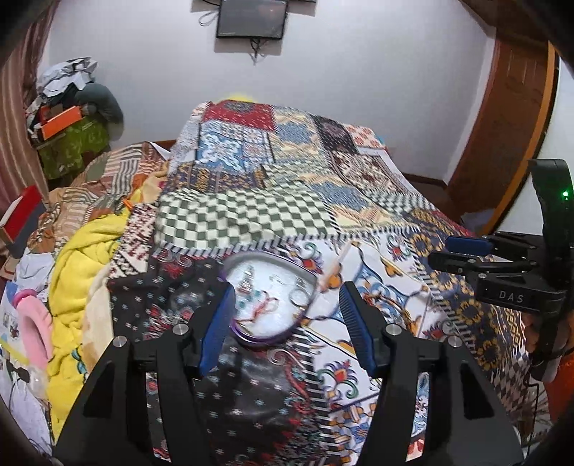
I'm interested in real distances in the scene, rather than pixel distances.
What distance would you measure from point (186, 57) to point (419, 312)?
1591mm

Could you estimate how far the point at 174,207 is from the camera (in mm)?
289

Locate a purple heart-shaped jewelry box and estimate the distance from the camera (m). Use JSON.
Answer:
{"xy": [271, 297], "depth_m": 0.215}

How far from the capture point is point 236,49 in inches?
38.47

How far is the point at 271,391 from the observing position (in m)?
0.159

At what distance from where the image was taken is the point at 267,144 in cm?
61.7

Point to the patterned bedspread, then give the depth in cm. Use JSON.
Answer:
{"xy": [272, 172], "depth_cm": 51.5}

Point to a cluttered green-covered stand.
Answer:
[72,143]

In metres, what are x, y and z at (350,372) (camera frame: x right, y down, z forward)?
(0.063, 0.143, 0.182)

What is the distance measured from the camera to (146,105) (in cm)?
108.8

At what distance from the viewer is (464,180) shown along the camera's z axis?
1.584 meters

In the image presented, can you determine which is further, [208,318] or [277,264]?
[277,264]

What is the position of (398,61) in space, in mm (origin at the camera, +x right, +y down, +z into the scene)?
(797, -1225, 1088)

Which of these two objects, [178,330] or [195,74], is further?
[195,74]

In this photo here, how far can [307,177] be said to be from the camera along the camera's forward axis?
1.506 ft

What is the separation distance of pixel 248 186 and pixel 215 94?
1.138 meters

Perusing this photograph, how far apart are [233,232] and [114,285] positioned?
6.87 inches

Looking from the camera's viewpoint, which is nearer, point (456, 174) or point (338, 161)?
point (338, 161)

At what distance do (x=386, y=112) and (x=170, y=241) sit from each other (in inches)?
68.28

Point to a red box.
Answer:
(25, 212)

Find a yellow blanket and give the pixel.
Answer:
(83, 272)

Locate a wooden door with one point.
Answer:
(502, 125)

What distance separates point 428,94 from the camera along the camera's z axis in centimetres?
127.2
